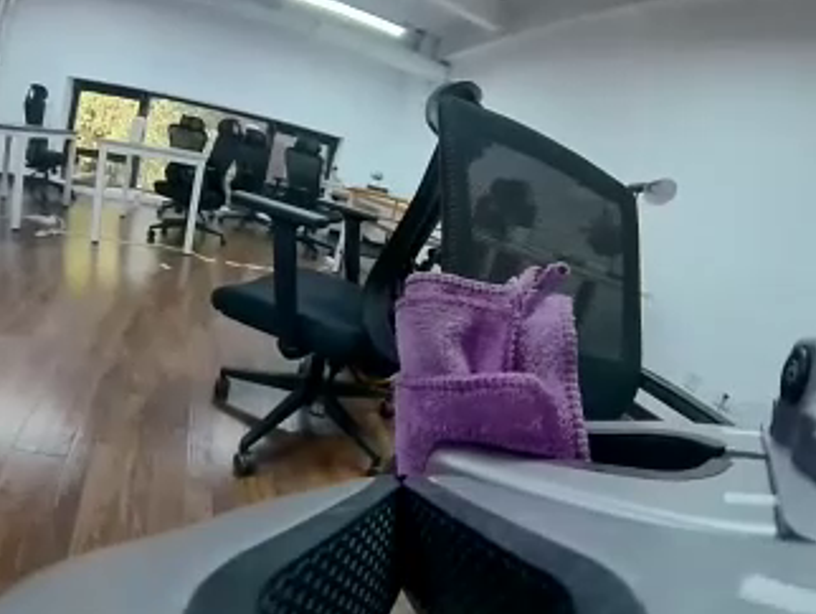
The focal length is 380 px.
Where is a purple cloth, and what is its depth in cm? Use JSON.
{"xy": [487, 356], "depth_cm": 13.4}
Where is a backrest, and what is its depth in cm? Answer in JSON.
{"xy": [523, 204], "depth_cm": 49.4}
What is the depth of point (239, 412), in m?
1.22
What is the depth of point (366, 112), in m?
4.79
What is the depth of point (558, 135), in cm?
272.5
